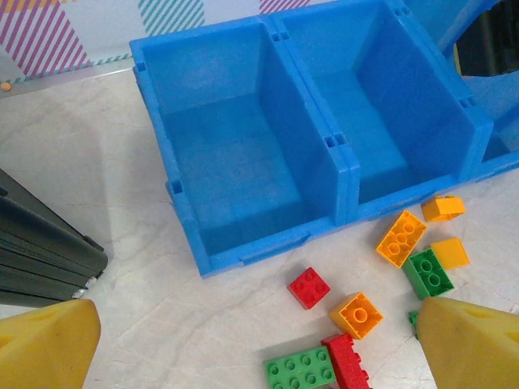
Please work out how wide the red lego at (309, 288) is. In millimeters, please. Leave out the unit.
33
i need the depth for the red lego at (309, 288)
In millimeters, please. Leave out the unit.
331
